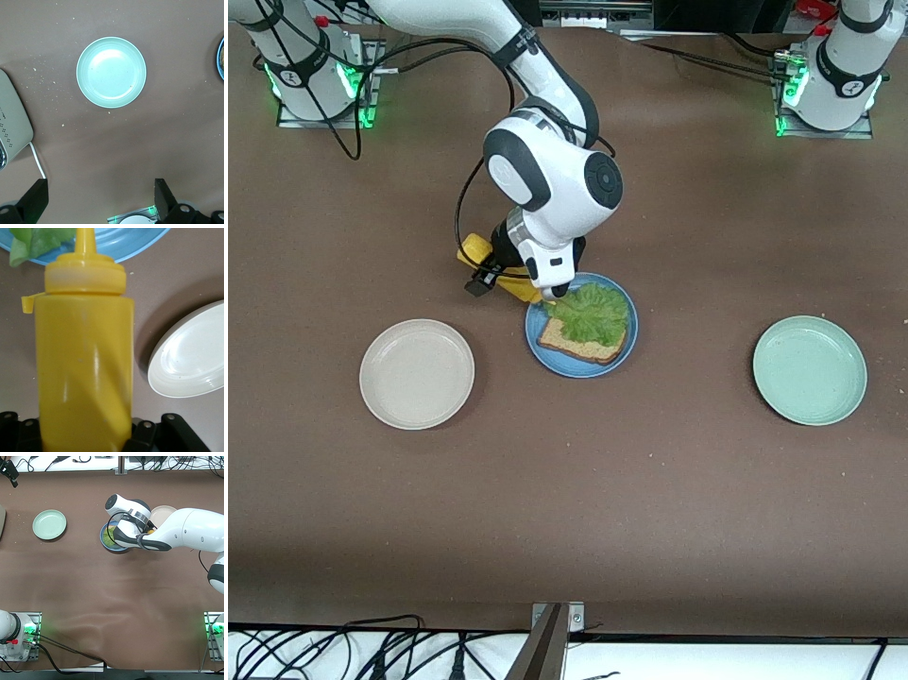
Q1. Estimate the distance from the camera to the yellow squeeze bottle seen at (83, 368). Use meters.
A1. 0.071 m

Q2. Judge whether point (32, 306) lies more than 0.06 m away from the camera.
A2. yes

Q3. Depth of point (170, 338) from the viewer? Use meters.
A3. 0.246 m

Q4. Which lies at a shorter distance from the camera: point (56, 390) or point (142, 429)?
A4. point (56, 390)

